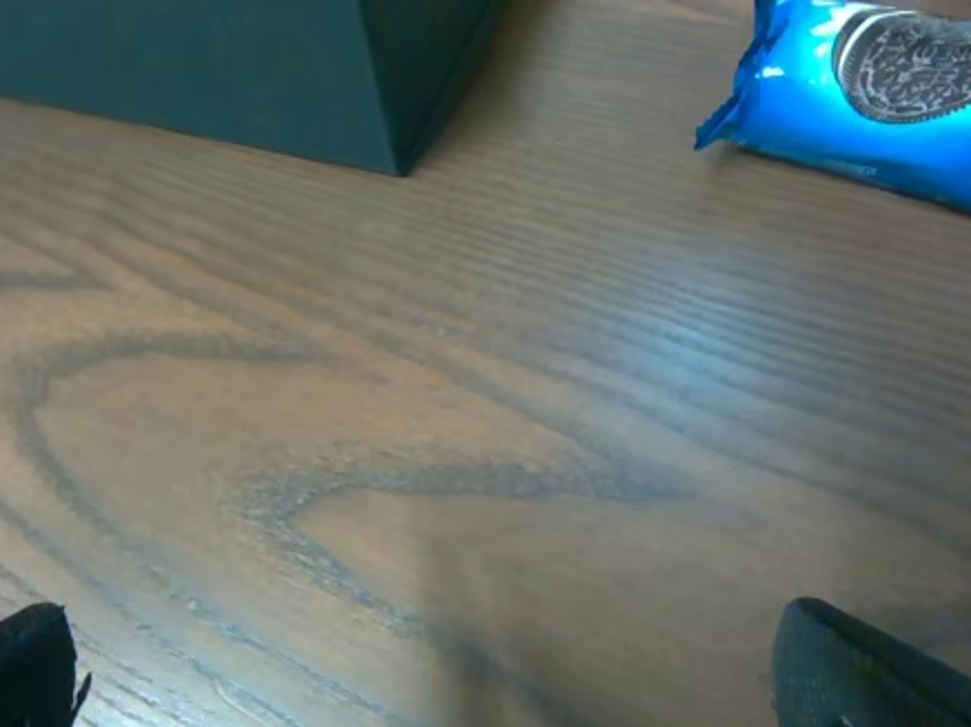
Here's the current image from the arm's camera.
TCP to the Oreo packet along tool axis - 12.9cm
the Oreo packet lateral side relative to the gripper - Right
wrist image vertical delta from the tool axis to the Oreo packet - Up by 6.2cm
